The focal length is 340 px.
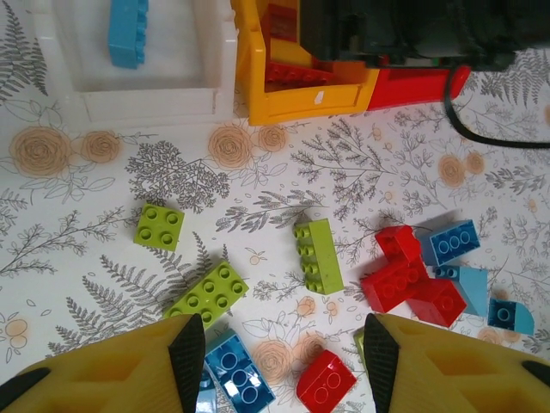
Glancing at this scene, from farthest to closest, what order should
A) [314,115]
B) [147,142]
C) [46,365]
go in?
1. [314,115]
2. [147,142]
3. [46,365]

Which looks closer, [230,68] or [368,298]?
[230,68]

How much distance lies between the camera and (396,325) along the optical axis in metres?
0.080

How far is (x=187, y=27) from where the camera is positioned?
303 millimetres

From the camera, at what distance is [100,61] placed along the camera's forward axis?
0.899 ft

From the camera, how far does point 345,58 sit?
19.2 centimetres

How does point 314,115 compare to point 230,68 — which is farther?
point 314,115

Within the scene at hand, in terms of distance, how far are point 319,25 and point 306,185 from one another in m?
0.156

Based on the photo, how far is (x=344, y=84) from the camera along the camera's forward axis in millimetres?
323

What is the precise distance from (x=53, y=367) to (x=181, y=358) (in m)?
0.025

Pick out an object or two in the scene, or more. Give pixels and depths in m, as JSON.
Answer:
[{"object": "curved red brick", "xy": [326, 379], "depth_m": 0.285}, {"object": "blue brick", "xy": [241, 374], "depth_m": 0.263}, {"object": "white bin", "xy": [146, 103], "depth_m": 0.245}]

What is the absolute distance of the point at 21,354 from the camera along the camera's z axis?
0.770ft

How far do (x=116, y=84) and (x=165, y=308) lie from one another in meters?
0.188

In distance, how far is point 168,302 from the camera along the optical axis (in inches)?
10.66

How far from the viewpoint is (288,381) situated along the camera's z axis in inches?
11.64

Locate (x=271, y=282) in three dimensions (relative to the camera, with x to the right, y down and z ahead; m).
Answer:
(-0.006, 0.068, 0.301)

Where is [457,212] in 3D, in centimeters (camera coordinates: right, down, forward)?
(20.8, 0.6, 38.5)

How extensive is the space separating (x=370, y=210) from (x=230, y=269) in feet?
0.530
